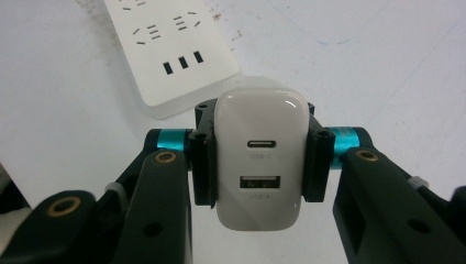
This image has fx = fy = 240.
The depth of the white charger is 9 centimeters.
Measured across, the white charger comes to 3 centimeters.
